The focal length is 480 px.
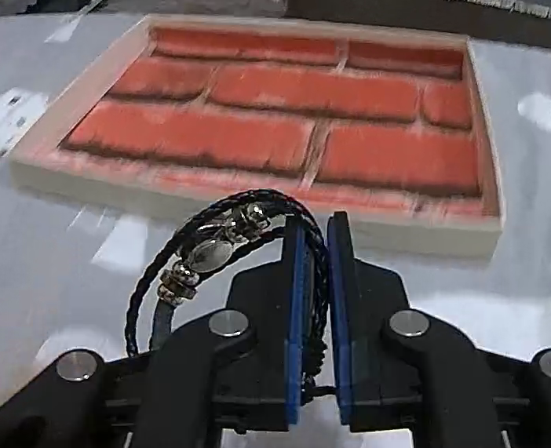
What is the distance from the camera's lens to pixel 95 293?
27.5 centimetres

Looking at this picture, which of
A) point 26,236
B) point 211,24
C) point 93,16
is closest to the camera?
point 26,236

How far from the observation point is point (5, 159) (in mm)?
359

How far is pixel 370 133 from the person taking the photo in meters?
0.36

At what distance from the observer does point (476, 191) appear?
0.31 metres

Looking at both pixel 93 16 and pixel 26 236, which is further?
pixel 93 16

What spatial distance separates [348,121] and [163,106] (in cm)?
15.8

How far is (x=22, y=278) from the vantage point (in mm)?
281

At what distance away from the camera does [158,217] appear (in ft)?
1.02

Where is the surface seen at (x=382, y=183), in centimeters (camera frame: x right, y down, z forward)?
(7.3, -2.7, 32.6)

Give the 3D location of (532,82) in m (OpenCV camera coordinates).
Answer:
(0.244, -0.124, 0.399)

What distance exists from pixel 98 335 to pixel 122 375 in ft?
0.64

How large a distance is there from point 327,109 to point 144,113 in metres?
0.16

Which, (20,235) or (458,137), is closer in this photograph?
(20,235)

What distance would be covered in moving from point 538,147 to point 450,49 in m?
0.14

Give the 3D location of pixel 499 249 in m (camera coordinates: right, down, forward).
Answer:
(0.136, 0.021, 0.277)

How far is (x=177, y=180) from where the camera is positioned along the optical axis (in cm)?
33.8

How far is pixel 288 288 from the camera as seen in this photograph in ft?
0.31

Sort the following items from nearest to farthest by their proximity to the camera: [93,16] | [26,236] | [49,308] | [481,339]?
[481,339]
[49,308]
[26,236]
[93,16]

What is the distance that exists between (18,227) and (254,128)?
197 mm

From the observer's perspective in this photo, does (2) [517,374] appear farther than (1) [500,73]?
No

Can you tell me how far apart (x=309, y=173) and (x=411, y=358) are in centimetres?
26.8

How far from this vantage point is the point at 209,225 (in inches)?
5.40
